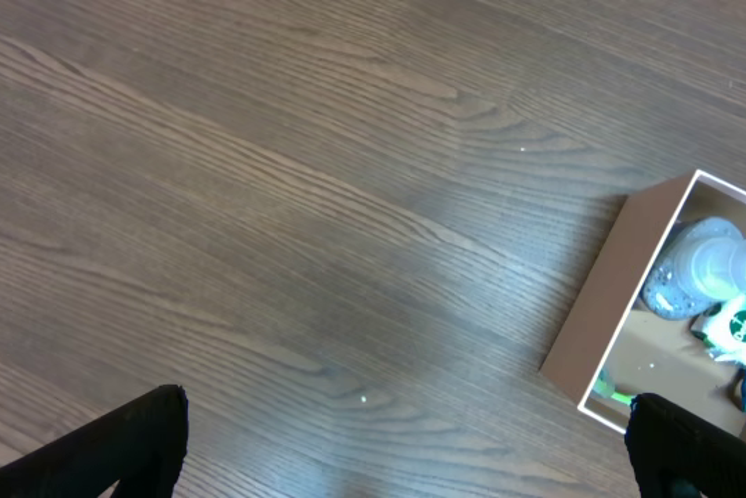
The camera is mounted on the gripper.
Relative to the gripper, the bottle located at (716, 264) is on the right.
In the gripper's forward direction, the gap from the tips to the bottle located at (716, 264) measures 6.6 in.
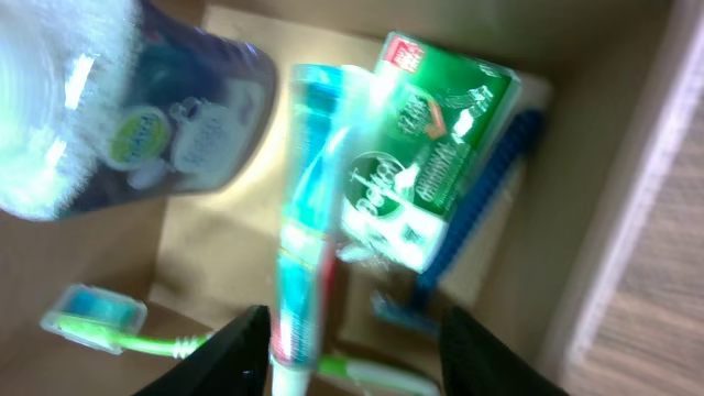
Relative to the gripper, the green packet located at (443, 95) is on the right.
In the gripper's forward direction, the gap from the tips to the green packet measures 2.9 in.
